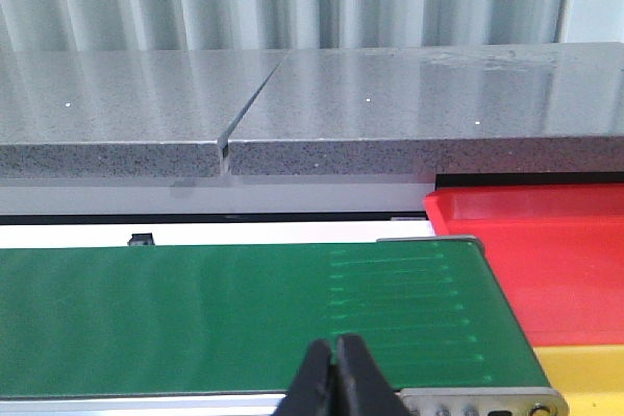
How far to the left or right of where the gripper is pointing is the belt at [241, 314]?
58 millimeters left

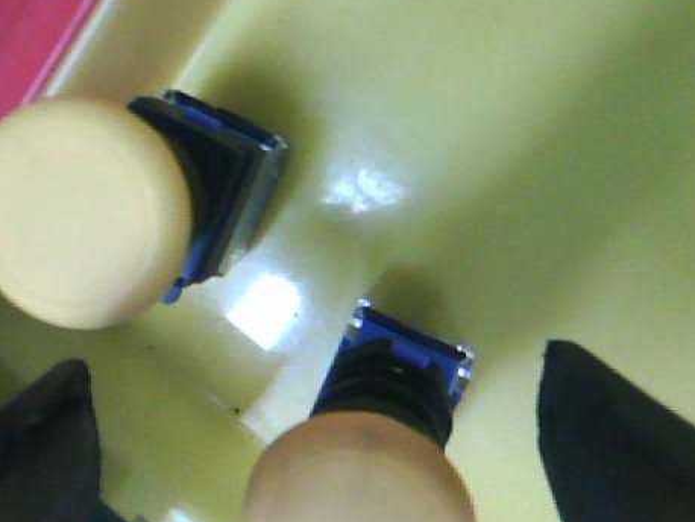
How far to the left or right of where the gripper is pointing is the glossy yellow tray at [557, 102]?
56 millimeters right

